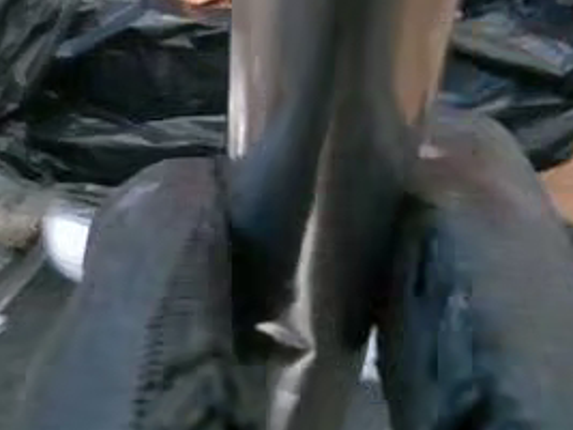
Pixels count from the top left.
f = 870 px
From the viewpoint of this photo, the spot at (327, 201) is 3.0 inches away.
The camera is separated from the spot at (363, 119) by 2.8 inches.
From the spot at (395, 106) to the spot at (333, 160) it is 0.3 inches.
